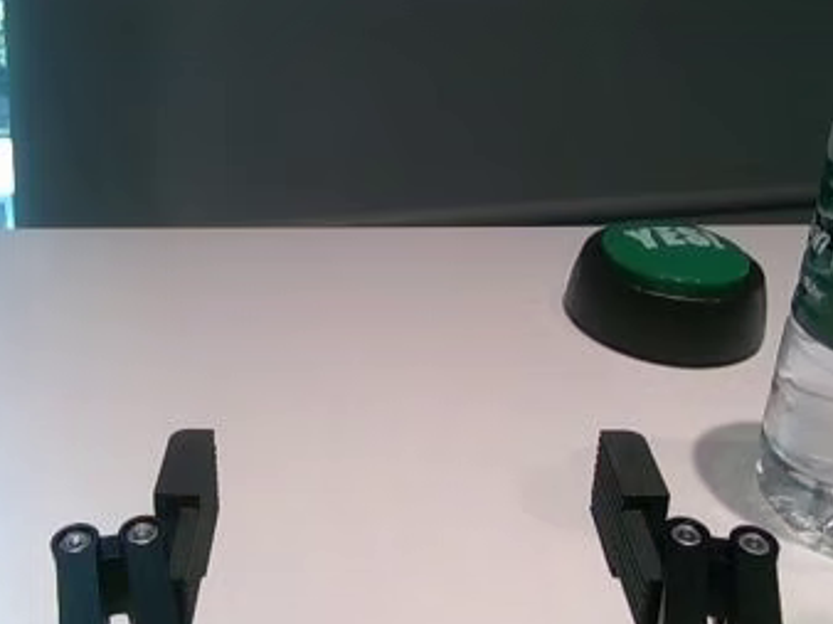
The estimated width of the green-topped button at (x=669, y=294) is 8.0 centimetres.
